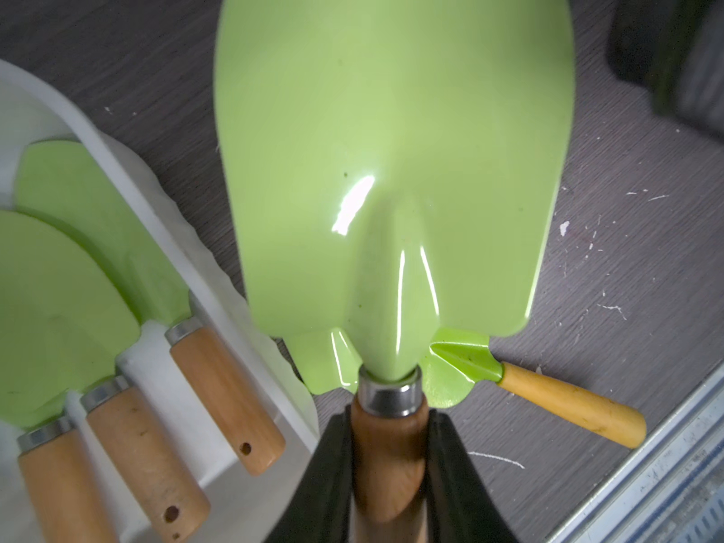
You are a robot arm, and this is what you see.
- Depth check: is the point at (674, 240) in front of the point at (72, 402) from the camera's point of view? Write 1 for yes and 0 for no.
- 0
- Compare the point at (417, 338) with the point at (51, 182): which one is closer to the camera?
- The point at (417, 338).
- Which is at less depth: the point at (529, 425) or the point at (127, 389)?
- The point at (127, 389).
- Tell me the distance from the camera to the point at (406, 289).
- Approximately 0.06m.
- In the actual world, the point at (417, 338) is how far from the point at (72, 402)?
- Approximately 0.21m.
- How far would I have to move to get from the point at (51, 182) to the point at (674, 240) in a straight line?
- Approximately 0.41m.
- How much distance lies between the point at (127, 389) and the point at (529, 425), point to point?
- Approximately 0.27m.
